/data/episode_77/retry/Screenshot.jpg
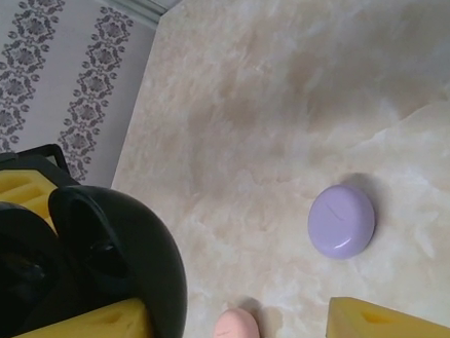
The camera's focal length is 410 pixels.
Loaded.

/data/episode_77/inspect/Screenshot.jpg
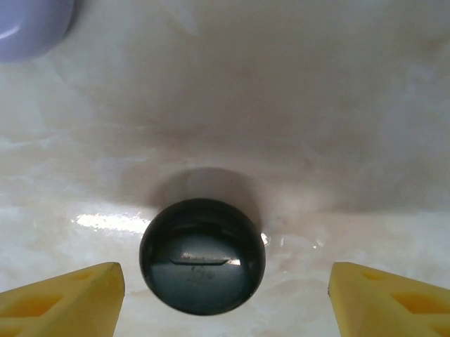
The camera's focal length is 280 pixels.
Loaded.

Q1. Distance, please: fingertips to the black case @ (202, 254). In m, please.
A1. 0.012 m

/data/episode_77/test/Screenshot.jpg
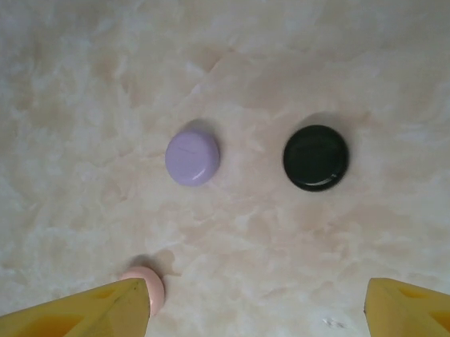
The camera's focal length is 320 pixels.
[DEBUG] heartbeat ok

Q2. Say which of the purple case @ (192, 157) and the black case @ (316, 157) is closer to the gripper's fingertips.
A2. the black case

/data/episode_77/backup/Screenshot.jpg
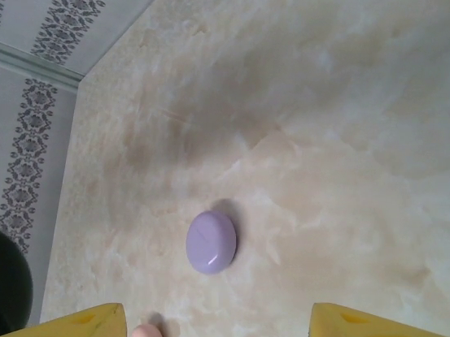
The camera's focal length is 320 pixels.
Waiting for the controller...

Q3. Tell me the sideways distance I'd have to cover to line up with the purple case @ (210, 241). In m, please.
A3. left: 0.005 m

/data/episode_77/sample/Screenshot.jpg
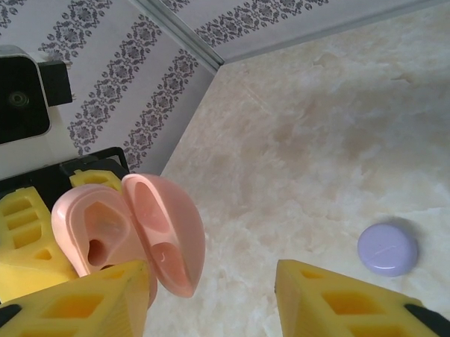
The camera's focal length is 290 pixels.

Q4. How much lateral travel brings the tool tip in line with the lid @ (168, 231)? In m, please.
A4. left: 0.015 m

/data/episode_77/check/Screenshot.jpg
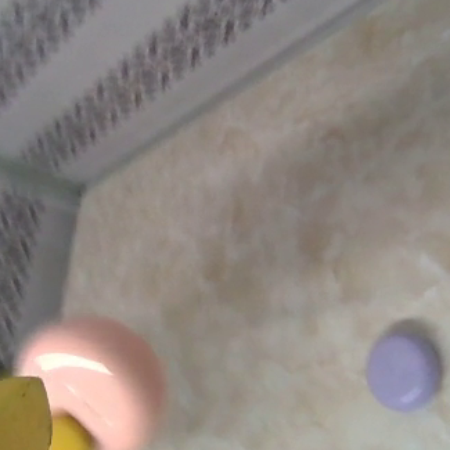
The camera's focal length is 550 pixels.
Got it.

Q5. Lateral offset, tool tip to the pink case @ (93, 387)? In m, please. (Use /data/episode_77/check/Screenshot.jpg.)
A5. left: 0.047 m

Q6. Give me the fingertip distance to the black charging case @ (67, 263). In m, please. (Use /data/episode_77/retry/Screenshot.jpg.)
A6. 0.042 m

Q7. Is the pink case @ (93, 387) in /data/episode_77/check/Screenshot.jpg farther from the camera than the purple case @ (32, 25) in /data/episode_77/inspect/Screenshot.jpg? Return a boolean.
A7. true

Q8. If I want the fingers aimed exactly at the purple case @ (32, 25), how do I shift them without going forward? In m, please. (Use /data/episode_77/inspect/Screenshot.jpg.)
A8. left: 0.056 m, up: 0.076 m

